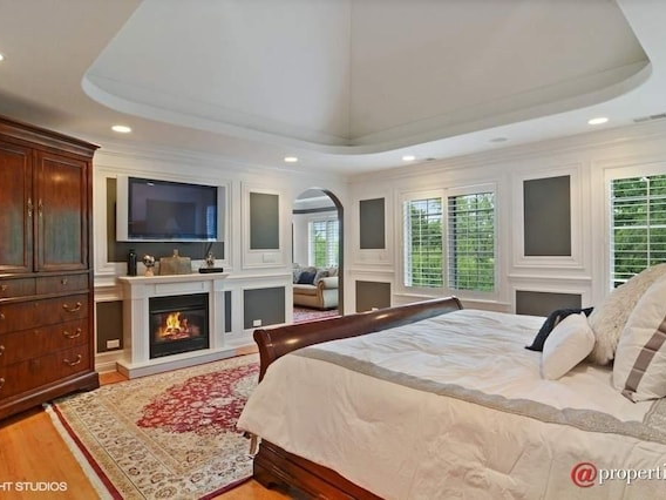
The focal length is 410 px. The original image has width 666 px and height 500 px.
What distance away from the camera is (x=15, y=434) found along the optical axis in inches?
114

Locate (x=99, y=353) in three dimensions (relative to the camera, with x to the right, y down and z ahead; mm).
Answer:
(-2479, 1101, 4368)

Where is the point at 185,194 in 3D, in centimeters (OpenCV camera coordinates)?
(-178, -67, 497)

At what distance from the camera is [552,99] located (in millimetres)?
3652

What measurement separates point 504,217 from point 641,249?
141 centimetres

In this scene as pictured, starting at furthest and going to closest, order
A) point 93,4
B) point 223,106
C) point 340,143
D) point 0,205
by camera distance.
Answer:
point 340,143, point 223,106, point 0,205, point 93,4

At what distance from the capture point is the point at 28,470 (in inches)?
96.2

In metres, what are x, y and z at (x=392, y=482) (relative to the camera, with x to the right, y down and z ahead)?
(0.23, 0.89, 1.54)

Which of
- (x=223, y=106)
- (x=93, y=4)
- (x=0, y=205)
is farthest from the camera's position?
(x=223, y=106)

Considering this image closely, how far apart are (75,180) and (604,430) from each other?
13.5 ft

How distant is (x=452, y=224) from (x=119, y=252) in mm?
4089

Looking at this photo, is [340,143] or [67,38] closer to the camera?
[67,38]

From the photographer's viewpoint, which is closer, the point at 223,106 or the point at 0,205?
the point at 0,205

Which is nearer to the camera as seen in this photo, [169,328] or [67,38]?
[67,38]

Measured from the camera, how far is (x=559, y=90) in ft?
11.9

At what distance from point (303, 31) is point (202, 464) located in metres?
3.91

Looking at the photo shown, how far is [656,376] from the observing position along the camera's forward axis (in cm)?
136

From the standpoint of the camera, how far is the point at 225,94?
4227 millimetres

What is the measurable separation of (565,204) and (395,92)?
2267 millimetres

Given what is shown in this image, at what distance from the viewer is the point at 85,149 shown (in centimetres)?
372

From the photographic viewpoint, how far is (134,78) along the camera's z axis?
11.9 feet

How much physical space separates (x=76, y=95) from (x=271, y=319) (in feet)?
11.9

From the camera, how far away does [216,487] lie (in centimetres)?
221
